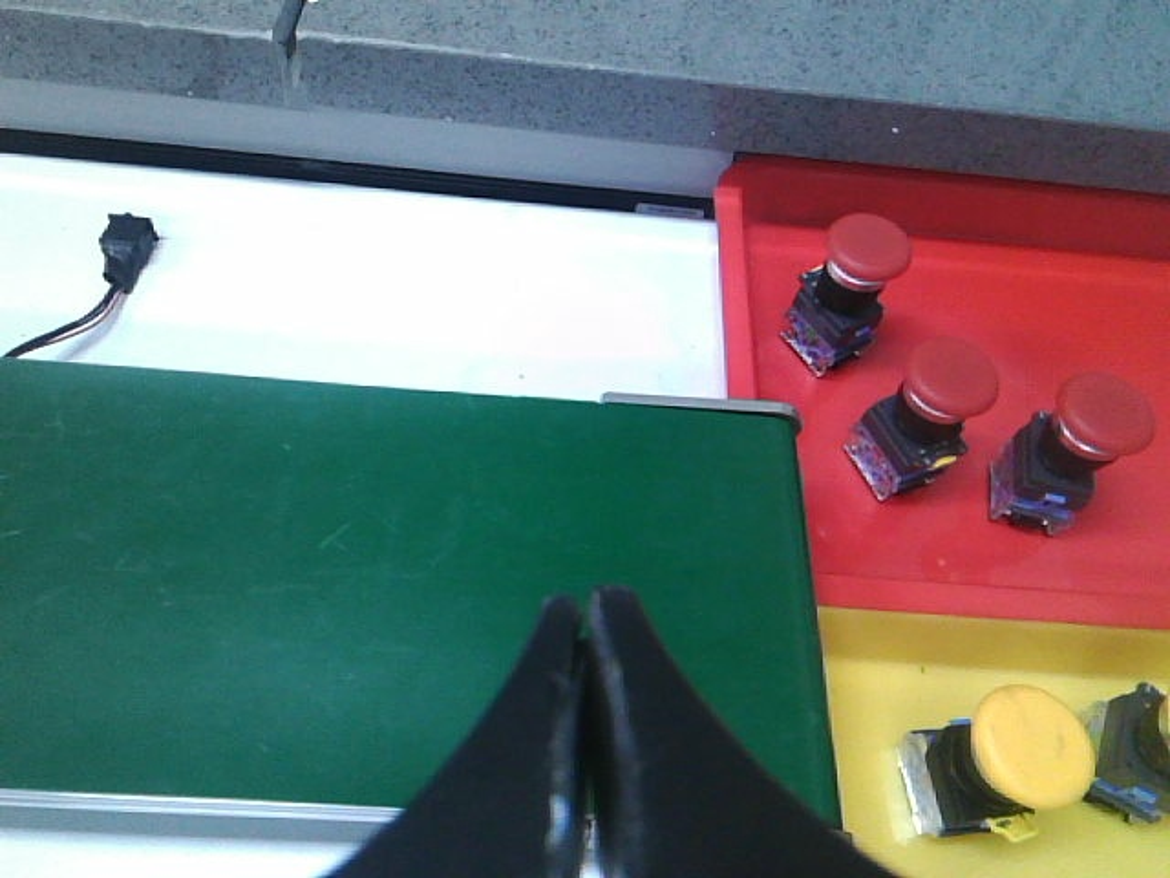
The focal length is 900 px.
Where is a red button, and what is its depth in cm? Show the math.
Location: (867, 246)
Edge pixels: (829, 244), (909, 252)
Apparent size = √((909 − 829)² + (252 − 244)²) = 80 px
Physical size ≈ 3.4 cm
Depth = focal length × physical size / apparent size = 900 × 3.4 / 80 = 38.2 cm
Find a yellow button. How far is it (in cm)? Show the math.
Location: (1030, 741)
Edge pixels: (1001, 793), (1061, 703)
Apparent size = √((1061 − 1001)² + (793 − 703)²) = 108 px
Physical size ≈ 3.6 cm
Depth = focal length × physical size / apparent size = 900 × 3.6 / 108 = 30.0 cm
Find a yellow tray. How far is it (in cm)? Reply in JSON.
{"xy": [904, 672], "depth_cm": 37.1}
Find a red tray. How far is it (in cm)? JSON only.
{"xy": [1050, 275], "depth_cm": 50.0}
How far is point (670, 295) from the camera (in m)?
0.473
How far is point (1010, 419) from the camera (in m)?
0.443
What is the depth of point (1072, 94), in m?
0.438
